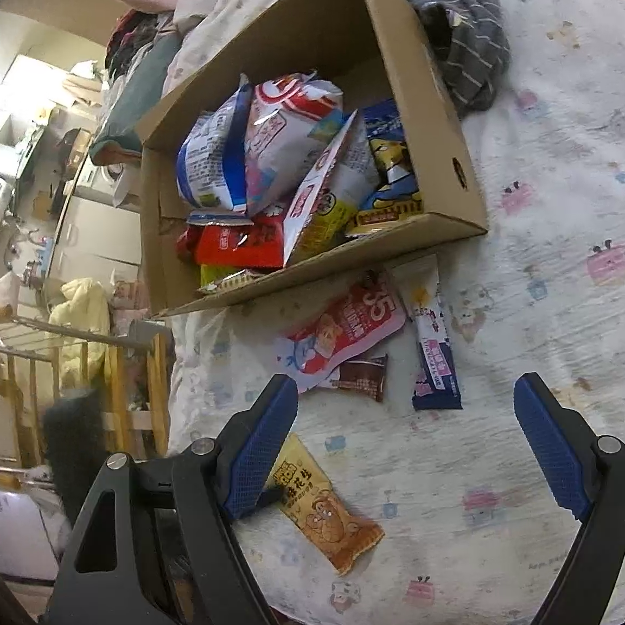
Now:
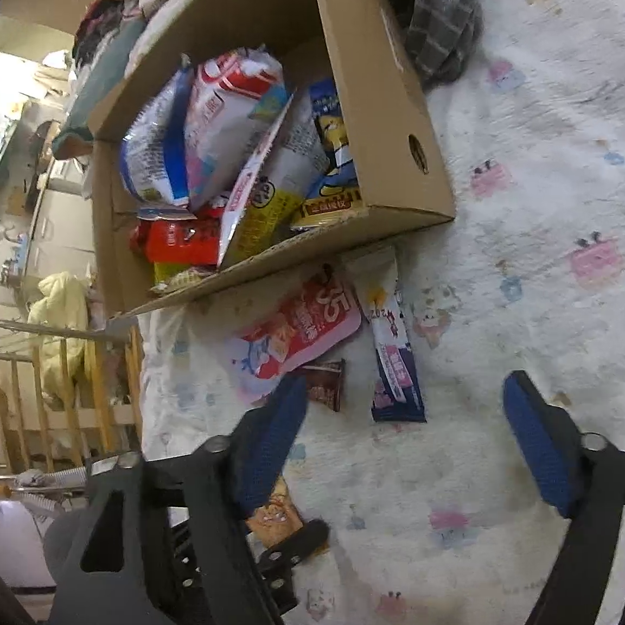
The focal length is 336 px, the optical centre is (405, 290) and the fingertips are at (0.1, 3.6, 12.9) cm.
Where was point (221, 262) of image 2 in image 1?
[284, 262]
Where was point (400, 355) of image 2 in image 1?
[440, 348]
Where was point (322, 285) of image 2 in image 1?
[368, 288]
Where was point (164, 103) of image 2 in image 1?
[224, 117]
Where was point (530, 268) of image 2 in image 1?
[553, 272]
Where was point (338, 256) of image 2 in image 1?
[382, 264]
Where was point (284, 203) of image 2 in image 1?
[342, 212]
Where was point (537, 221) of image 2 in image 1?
[559, 232]
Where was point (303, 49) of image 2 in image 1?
[351, 75]
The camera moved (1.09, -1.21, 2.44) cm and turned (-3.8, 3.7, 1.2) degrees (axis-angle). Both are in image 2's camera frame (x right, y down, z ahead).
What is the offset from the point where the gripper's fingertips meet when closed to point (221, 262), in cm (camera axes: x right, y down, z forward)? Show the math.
Match in image 1: (284, 262)
Lens distortion: too large to triangulate
Depth ≈ 12.8 cm
Right of the camera ≈ -7.9 cm
Down from the camera ≈ -1.2 cm
Offset = (right, down, depth) - fingertips = (-7.9, -1.2, 12.8) - (0.1, 3.6, 12.9) = (-8.0, -4.8, -0.1) cm
Would the fingertips close on that exact spot? no
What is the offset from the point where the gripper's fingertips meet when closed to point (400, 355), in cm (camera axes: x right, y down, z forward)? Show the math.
Match in image 1: (440, 348)
Lens distortion: small
With the camera's turn undone = (440, 348) rotated by (3.8, -3.7, -1.2) degrees = (419, 325)
Shift in y = 325 - 355 = -30 px
Pixels from centre = 325 - 290 = 35 px
Depth = (focal length · move down - pixels from centre · move ahead) / shift = (336 · (-1.21) - 35 · 2.44) / (-30) = (-406.56 - 85.4) / (-30) = -491.96 / (-30) = 16.4 cm
Right of the camera = (x - centre x) · depth / focal length = (400 - 405) · 16.4 / 336 = -0.2 cm
Down from the camera = (y - centre y) · depth / focal length = (355 - 290) · 16.4 / 336 = 3.2 cm
Offset = (right, down, depth) - fingertips = (-0.2, 3.2, 16.4) - (0.1, 3.6, 12.9) = (-0.3, -0.4, 3.5) cm
Would the fingertips close on that exact spot? no
